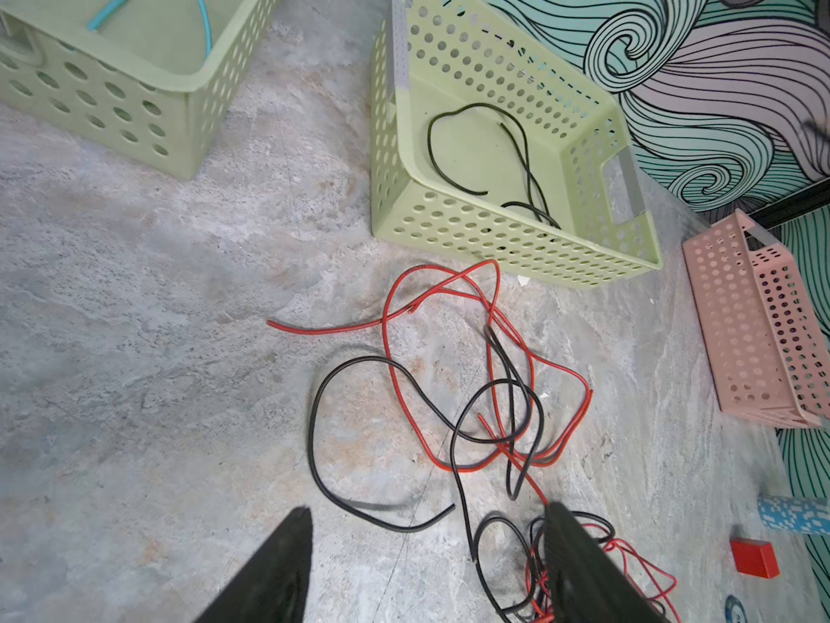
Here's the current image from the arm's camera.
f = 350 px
**Question:** Determine if the pale green rectangular basket seen at <453, 55> is positioned left of the end effector. Return JSON.
**Answer:** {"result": false}

**Question:** how far ahead of the gripper tips is the pale green rectangular basket seen at <453, 55> along its axis
Answer in m. Round it. Return JSON.
**Answer:** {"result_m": 0.36}

**Question:** To point directly at the pale green rectangular basket seen at <453, 55>, which way does the arm need to shift in the wrist camera view, upward or downward? Return JSON.
**Answer:** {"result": "up"}

